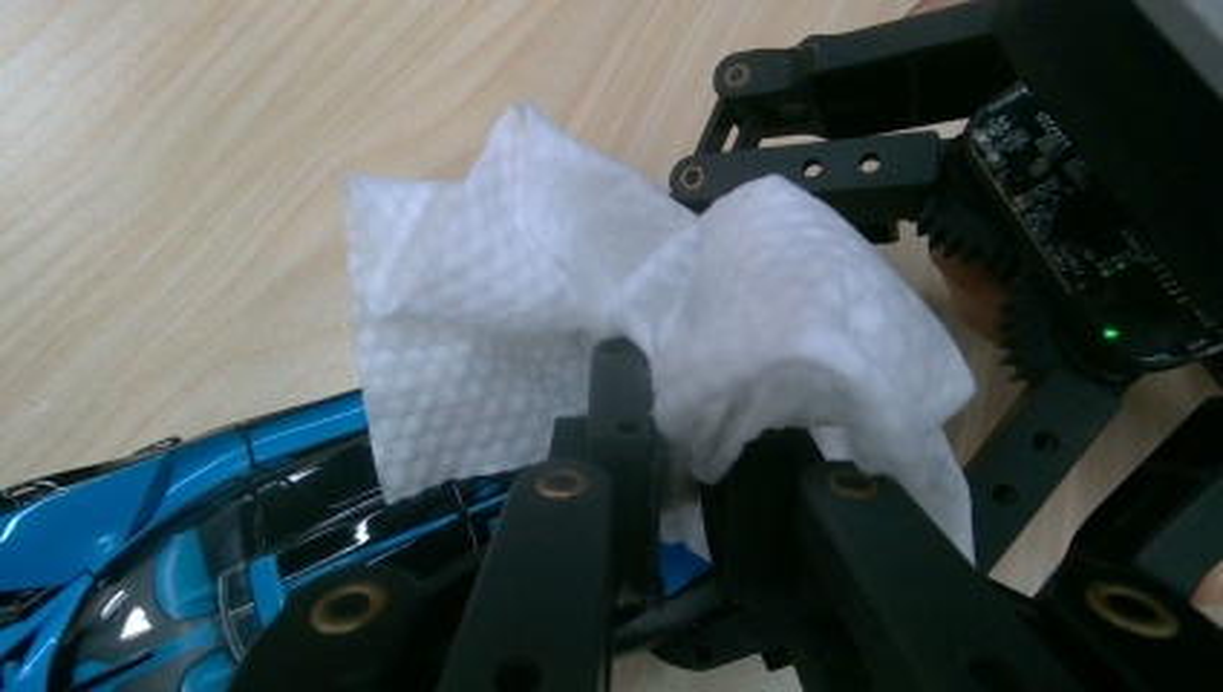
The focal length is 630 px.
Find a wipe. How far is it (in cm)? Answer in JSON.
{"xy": [540, 258], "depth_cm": 10.2}
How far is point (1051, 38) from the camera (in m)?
0.079
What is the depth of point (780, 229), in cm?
8.8
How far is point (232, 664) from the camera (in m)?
0.093
